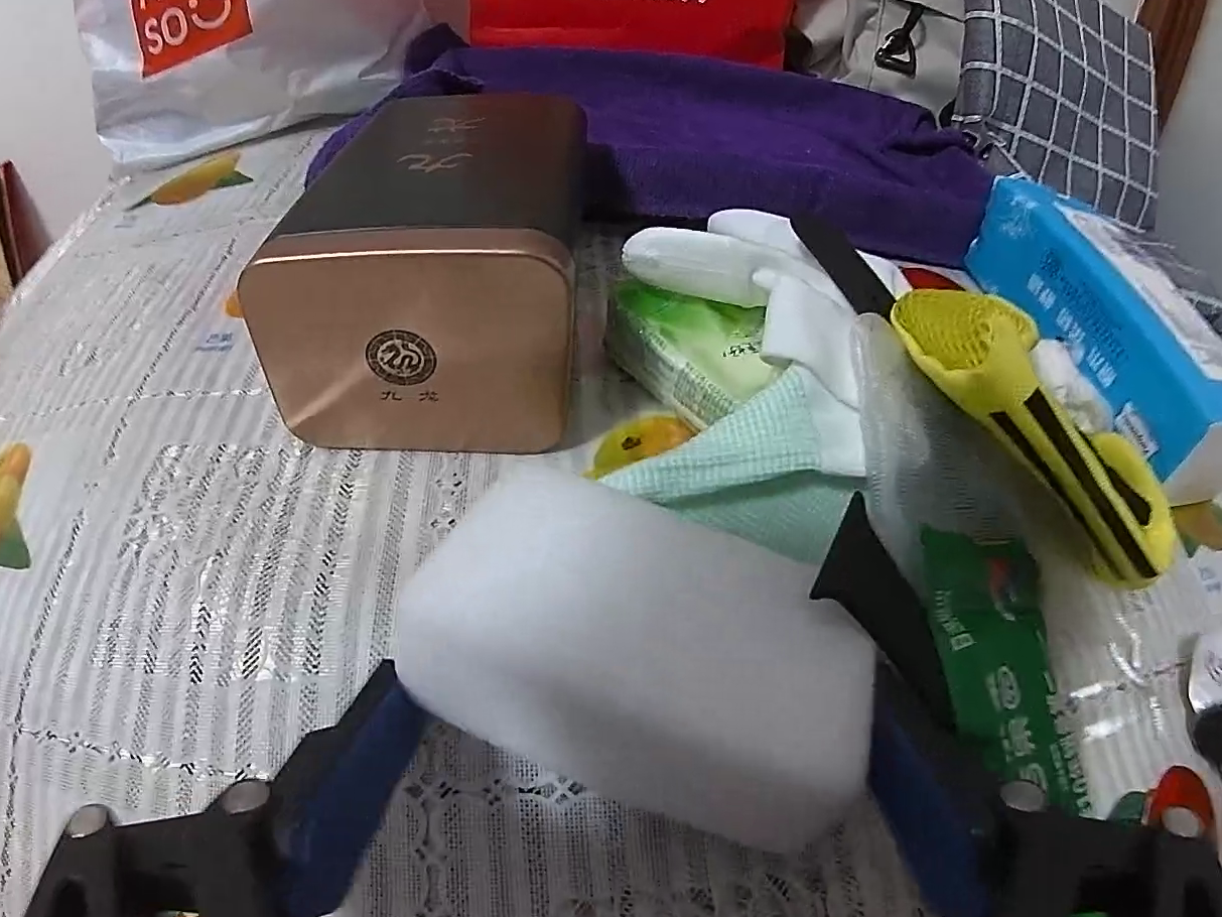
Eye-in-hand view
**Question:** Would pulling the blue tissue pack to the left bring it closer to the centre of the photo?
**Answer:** yes

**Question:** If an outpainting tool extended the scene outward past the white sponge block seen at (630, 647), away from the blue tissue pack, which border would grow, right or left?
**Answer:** left

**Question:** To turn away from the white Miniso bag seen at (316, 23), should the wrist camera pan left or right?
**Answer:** right

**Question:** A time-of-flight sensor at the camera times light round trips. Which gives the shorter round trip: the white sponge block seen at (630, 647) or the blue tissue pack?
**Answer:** the white sponge block

